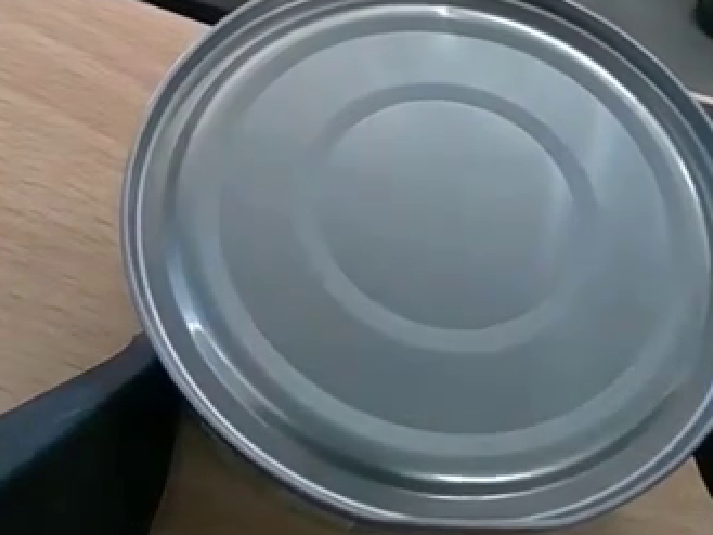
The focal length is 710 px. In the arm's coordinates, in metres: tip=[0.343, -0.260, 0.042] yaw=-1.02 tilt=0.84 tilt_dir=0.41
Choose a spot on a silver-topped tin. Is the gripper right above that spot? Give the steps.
Silver-topped tin: at (441, 245)
Spot straight below the gripper: (434, 363)
Gap right in the picture ≈ -0.004 m
Gap up in the picture ≈ 0.008 m
Picture right, in the arm's axes = (cos(yaw), sin(yaw)) = (cos(-1.02), sin(-1.02)) = (0.523, -0.852)
Picture up, in the arm's axes = (-sin(yaw), cos(yaw)) = (0.852, 0.523)
Move = gap right × picture right + gap up × picture up = -0.004 × (0.523, -0.852) + 0.008 × (0.852, 0.523) = (0.005, 0.008) m
Target = tip + move = (0.343, -0.260) + (0.005, 0.008) = (0.348, -0.252) m
Distance to move = √(0.005² + 0.008²) = 0.009 m
Lined up (within 0.02 m)? 0.009 < 0.02, so yes
